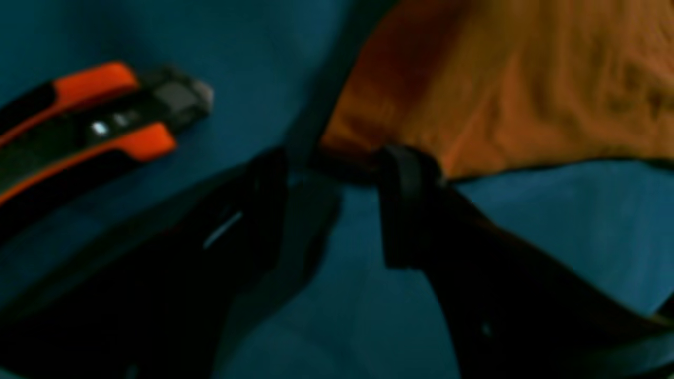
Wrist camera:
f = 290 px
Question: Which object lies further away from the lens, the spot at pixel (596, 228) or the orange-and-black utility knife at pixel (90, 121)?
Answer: spot at pixel (596, 228)

